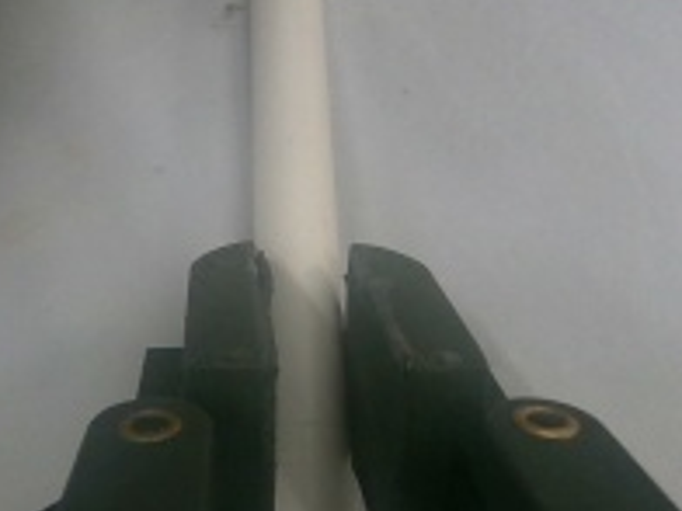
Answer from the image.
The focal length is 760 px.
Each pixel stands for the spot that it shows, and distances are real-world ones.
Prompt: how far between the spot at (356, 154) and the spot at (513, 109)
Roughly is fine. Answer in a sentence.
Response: Going straight from the spot at (356, 154) to the spot at (513, 109) covers 0.03 meters.

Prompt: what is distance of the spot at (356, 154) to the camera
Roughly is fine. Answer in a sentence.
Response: The picture puts the spot at (356, 154) at a depth of 0.13 meters.

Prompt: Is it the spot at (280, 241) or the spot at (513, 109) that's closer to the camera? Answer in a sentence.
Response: Checking the spot at (280, 241) against the spot at (513, 109), the one with less depth is the spot at (280, 241).

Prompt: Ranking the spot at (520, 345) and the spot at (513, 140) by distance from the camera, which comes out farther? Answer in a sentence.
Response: Of the spot at (520, 345) and the spot at (513, 140), the more distant from the viewpoint is the spot at (513, 140).

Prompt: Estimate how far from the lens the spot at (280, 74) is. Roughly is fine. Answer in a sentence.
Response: The range from the camera to the spot at (280, 74) is 0.13 meters.

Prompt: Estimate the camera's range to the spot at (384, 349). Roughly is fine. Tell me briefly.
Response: The spot at (384, 349) is at a depth of 0.08 meters.

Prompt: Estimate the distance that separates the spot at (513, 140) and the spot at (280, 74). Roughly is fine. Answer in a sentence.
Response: A string stretched from the spot at (513, 140) to the spot at (280, 74) would measure 0.04 meters.

